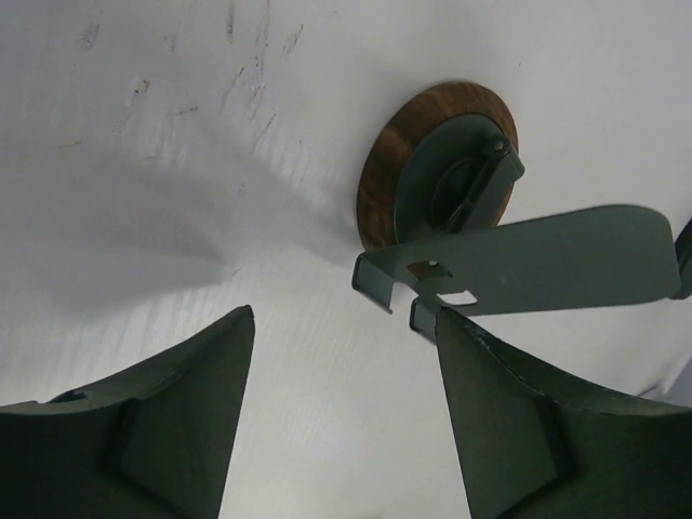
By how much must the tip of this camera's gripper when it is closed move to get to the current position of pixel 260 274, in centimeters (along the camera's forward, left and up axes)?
(1.8, 3.3, 1.4)

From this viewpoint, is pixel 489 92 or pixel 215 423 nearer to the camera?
pixel 215 423

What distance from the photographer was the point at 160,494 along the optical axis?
0.247 ft

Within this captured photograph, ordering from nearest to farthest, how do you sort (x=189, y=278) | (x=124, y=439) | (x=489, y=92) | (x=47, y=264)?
1. (x=124, y=439)
2. (x=47, y=264)
3. (x=189, y=278)
4. (x=489, y=92)

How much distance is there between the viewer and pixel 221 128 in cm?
13.6

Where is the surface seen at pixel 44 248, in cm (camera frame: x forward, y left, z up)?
(12.4, 9.0, 0.5)

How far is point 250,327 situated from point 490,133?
12.9 cm

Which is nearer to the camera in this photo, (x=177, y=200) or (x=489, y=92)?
(x=177, y=200)

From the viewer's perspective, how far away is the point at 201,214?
14.5 centimetres

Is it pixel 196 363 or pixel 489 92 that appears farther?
pixel 489 92

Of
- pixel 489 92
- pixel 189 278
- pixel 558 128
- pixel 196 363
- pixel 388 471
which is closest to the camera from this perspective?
pixel 196 363

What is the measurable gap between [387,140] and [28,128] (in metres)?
0.12

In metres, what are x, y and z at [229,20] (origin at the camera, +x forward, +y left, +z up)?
(0.124, 0.035, 0.072)

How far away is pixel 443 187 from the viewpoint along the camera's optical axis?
17.9 cm

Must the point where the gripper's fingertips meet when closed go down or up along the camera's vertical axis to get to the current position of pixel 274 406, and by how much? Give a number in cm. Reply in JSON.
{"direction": "down", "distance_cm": 5.0}

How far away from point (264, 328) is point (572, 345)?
1.030 feet

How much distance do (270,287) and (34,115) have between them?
9.5 centimetres

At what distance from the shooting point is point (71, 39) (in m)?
0.11

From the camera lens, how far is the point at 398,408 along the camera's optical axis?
26.6 centimetres

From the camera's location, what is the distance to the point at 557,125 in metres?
0.23

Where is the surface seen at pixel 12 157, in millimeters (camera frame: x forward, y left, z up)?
(111, 89, 29)

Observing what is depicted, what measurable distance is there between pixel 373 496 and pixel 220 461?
228 mm

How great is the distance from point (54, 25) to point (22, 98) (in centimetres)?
2.0

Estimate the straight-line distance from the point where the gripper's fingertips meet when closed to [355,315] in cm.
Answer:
5.9

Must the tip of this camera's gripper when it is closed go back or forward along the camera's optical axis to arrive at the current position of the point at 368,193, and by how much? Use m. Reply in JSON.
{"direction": "forward", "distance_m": 0.024}

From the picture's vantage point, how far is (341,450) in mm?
253

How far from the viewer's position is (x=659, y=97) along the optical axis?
0.27 metres
